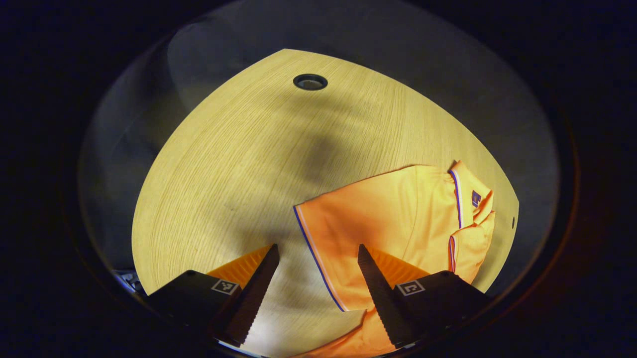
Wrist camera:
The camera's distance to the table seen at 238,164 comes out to 15.6 centimeters.
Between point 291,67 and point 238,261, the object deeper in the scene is point 291,67.
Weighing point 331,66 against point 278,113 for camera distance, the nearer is point 278,113.
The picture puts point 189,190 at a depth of 13.9 centimeters.
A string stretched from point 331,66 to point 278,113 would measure 17.6 centimeters.
